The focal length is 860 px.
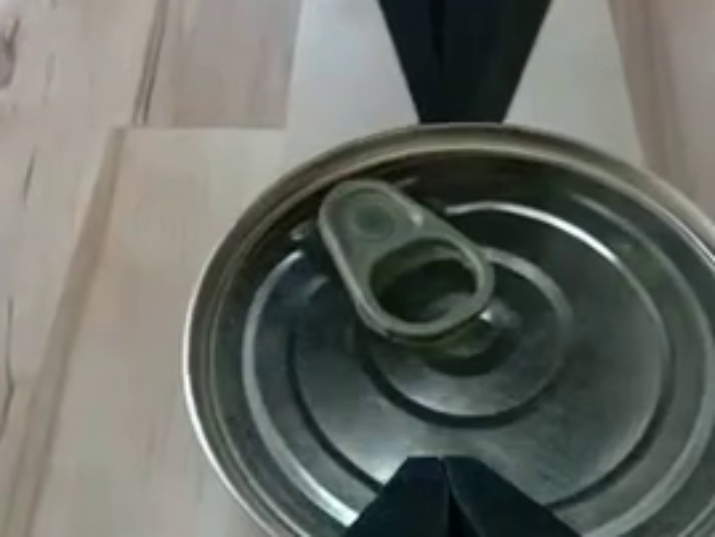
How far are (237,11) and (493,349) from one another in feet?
0.512

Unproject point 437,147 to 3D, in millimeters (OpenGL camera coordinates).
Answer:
(13, 19, -142)

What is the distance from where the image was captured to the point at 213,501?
15.4 cm

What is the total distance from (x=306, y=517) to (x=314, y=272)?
0.129ft

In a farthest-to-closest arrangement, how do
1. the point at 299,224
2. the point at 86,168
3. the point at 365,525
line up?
1. the point at 86,168
2. the point at 299,224
3. the point at 365,525

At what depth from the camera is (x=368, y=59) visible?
234mm

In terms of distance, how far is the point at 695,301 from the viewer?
0.417ft

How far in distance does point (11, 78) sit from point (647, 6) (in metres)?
0.174

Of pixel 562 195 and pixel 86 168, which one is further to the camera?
pixel 86 168

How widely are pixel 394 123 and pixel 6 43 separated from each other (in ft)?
0.364

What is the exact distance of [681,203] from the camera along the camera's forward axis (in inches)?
5.21

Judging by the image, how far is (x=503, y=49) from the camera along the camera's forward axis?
14.8 cm

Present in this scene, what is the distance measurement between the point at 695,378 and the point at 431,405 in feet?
0.124

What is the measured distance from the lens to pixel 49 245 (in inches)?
7.65

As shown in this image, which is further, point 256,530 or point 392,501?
point 256,530

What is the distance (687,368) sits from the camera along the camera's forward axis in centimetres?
12.3

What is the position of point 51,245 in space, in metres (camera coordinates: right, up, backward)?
(-0.068, 0.005, -0.194)

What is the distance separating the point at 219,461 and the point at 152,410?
5.2cm

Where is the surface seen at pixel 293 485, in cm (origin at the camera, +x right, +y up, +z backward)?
(-0.9, -3.0, -11.8)

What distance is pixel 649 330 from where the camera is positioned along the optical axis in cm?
12.7

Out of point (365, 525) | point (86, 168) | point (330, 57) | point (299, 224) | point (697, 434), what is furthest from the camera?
point (330, 57)

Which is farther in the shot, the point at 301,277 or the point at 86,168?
the point at 86,168

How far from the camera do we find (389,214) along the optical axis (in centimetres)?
13.5
